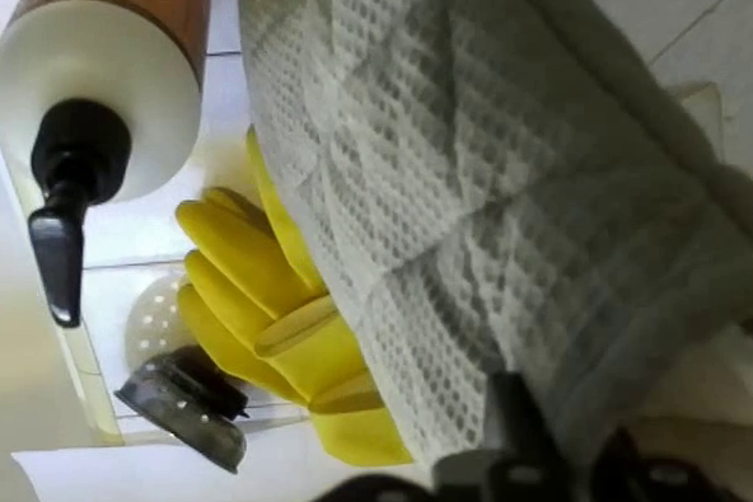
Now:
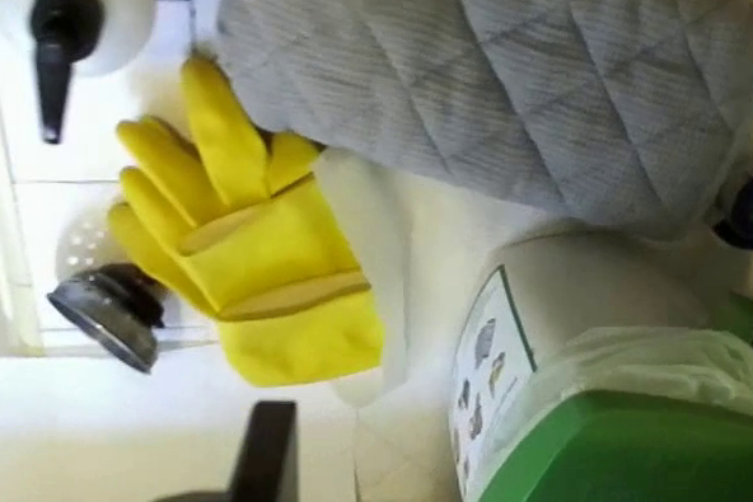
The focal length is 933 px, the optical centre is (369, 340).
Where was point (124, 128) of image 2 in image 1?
[185, 211]
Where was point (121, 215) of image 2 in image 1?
[190, 299]
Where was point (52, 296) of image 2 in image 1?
[121, 395]
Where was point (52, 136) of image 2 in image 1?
[68, 317]
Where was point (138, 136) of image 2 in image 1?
[200, 218]
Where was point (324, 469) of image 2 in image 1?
out of view
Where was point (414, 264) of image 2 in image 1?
hidden
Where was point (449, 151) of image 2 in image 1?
hidden
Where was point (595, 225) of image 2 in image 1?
out of view
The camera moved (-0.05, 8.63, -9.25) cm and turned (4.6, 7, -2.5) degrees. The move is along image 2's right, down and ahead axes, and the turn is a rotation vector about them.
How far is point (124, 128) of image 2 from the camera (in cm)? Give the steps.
In image 1: (185, 211)
Lens distortion: small
Without the rotation = (185, 211) rotated by (-4.6, -7, 2.5) degrees = (69, 273)
Parallax in y = 273 - 128 = 145 px
Pixels from centre = 273 - 340 = -67 px
Depth = (focal length × move down - pixels from centre × move ahead) / parallax = (933 × 8.63 - (-67) × (-9.25)) / 145 = (8051.79 - 619.75) / 145 = 7432.04 / 145 = 51.3 cm
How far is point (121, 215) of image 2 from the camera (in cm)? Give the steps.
In image 1: (190, 299)
Lens distortion: small
Without the rotation = (190, 299) rotated by (-4.6, -7, 2.5) degrees = (69, 363)
Parallax in y = 363 - 215 = 148 px
Pixels from centre = 363 - 340 = 23 px
Depth = (focal length × move down - pixels from centre × move ahead) / parallax = (933 × 8.63 - 23 × (-9.25)) / 148 = (8051.79 - (-212.75)) / 148 = 8264.54 / 148 = 55.8 cm
